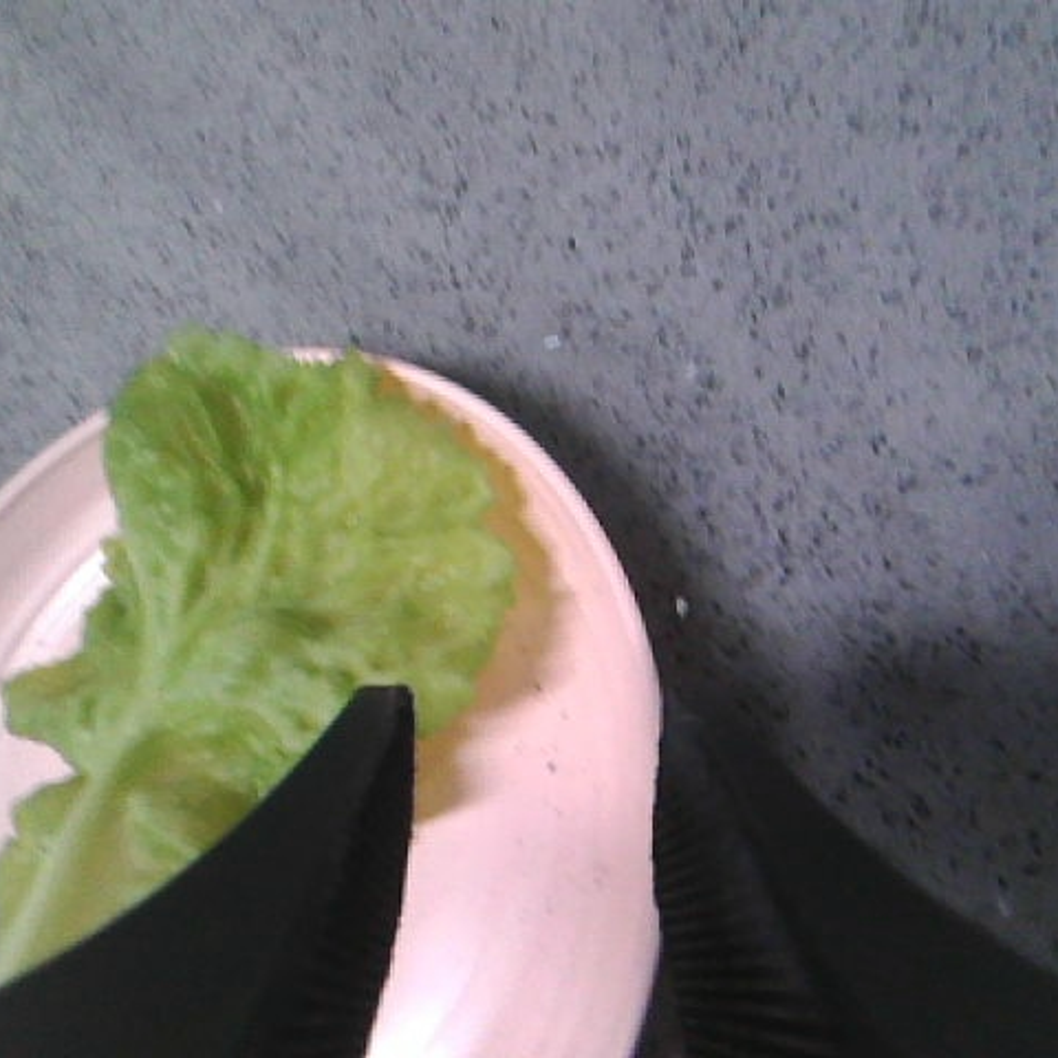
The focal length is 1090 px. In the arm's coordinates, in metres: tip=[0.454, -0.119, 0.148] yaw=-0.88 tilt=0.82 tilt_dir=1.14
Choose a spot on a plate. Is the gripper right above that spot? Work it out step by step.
Plate: pixel (527, 931)
Going straight down, the gripper lands at: (738, 821)
Gap right in the picture ≈ -0.037 m
Gap up in the picture ≈ -0.018 m
Picture right, in the arm's axes = (cos(yaw), sin(yaw)) = (cos(-0.88), sin(-0.88)) = (0.637, -0.771)
Picture up, in the arm's axes = (-sin(yaw), cos(yaw)) = (0.771, 0.637)
Move = gap right · picture right + gap up · picture up = -0.037 · (0.637, -0.771) + (-0.018) · (0.771, 0.637) = (-0.037, 0.017) m
New position = tip + move = (0.454, -0.119) + (-0.037, 0.017) = (0.417, -0.102) m
Length of the move = √((-0.037)² + 0.017²) = 0.041 m
Lined up (within 0.02 m)? 0.041 ≥ 0.02, so no
